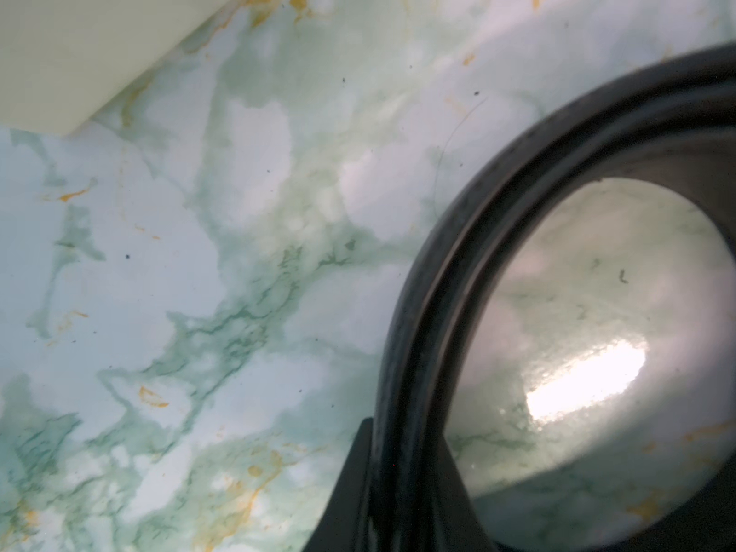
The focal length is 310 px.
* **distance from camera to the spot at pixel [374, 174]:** 9 cm
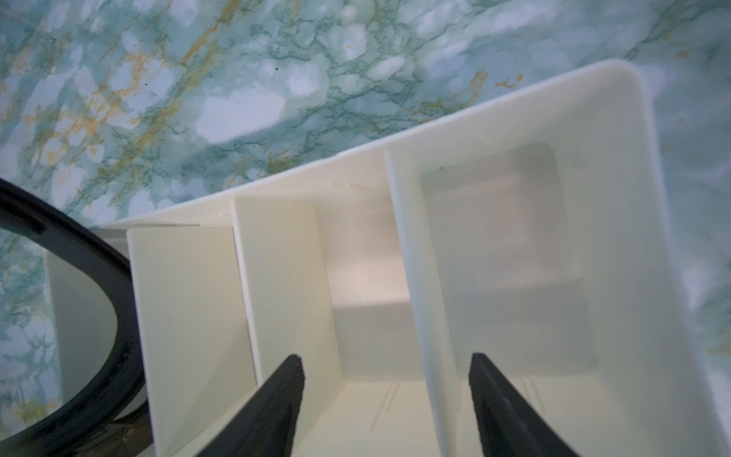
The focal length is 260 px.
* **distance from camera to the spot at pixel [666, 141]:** 12 cm
